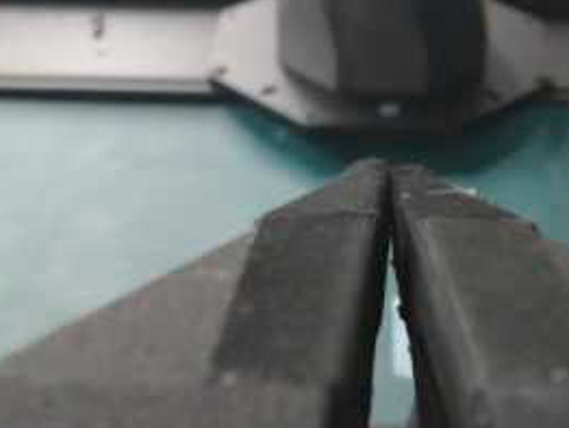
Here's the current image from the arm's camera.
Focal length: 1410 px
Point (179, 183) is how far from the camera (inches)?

Roughly 27.5 inches from the viewpoint.

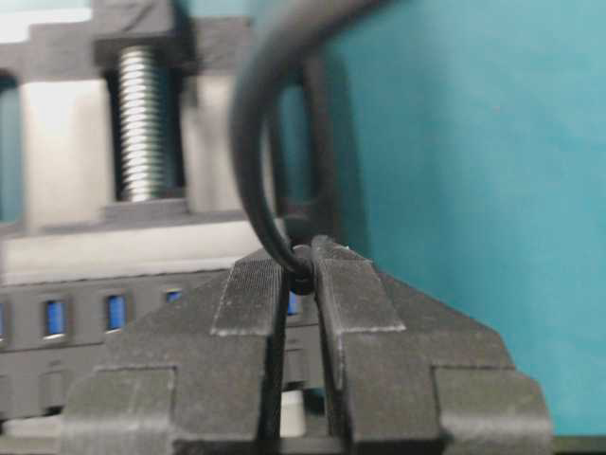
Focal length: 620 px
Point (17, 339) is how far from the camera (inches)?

Roughly 8.3 inches from the viewpoint.

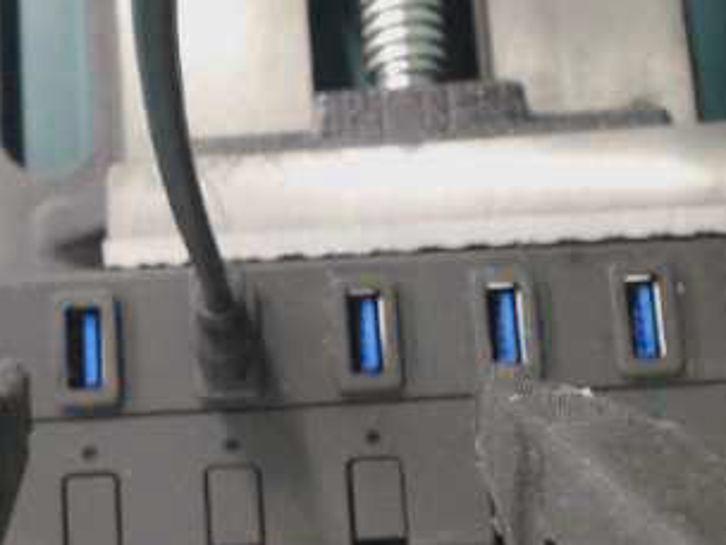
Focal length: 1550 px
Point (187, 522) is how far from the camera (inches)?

Roughly 8.6 inches from the viewpoint.

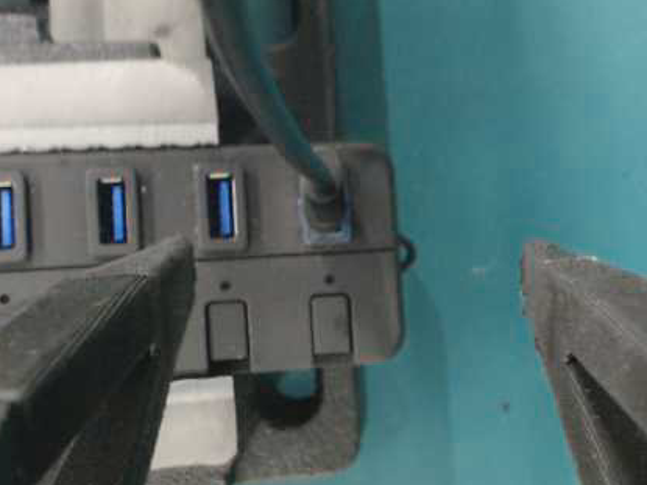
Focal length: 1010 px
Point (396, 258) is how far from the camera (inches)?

Roughly 8.0 inches from the viewpoint.

